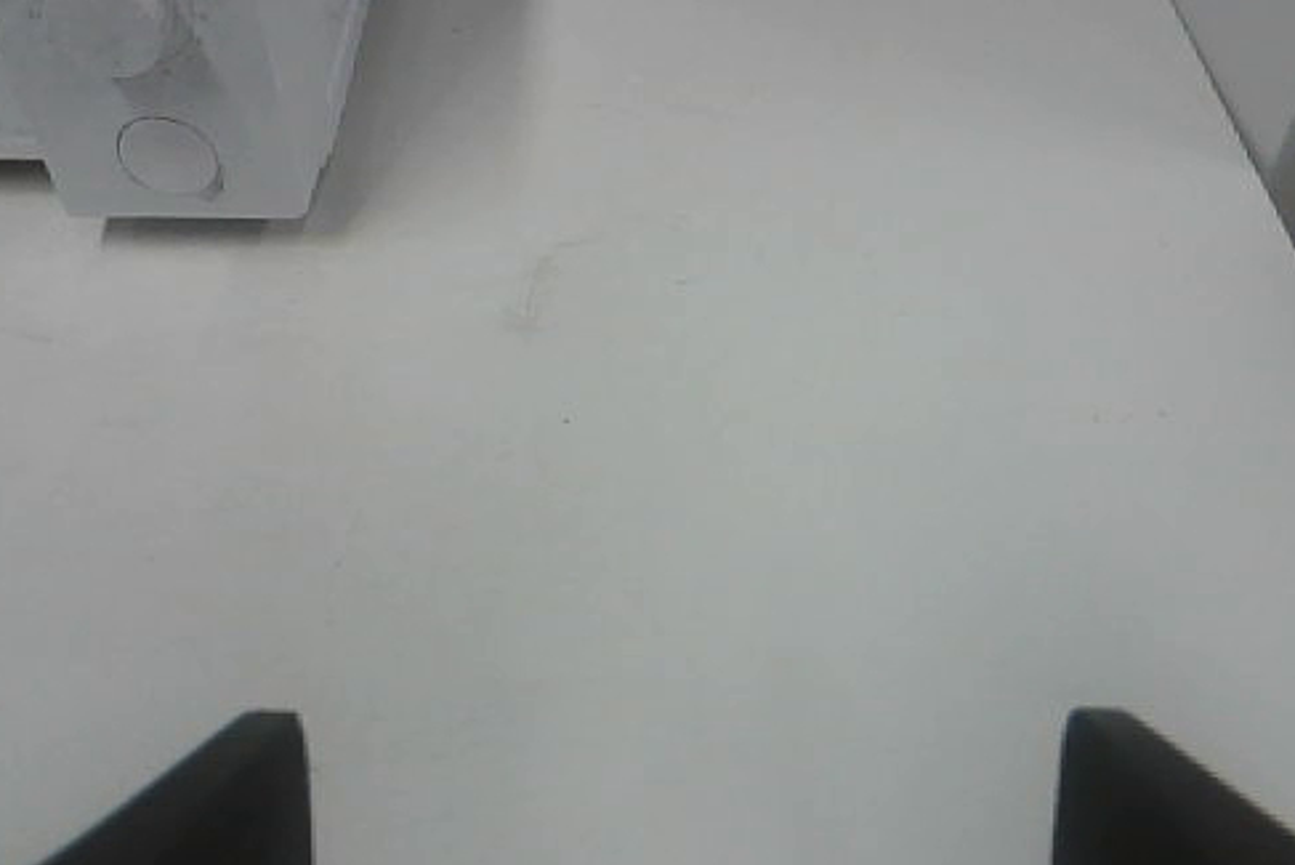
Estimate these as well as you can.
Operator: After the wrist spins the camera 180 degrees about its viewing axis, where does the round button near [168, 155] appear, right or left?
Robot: right
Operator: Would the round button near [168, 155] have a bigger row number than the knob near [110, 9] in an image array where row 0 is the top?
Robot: yes
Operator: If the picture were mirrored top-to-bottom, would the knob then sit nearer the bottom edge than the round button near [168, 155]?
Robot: yes
